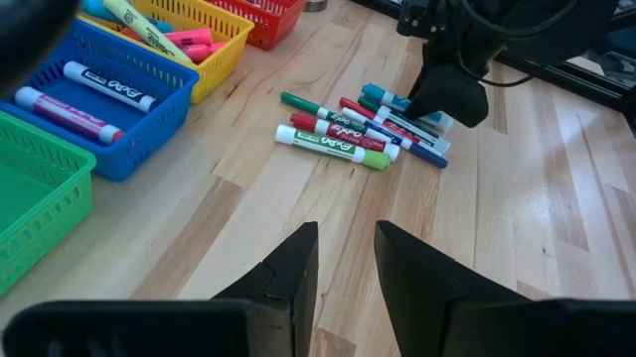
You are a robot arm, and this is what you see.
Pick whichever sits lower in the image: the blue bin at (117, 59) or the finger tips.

the finger tips

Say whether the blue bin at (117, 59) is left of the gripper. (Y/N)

Y

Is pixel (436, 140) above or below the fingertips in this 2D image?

above

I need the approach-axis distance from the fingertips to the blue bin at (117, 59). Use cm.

22.5 centimetres

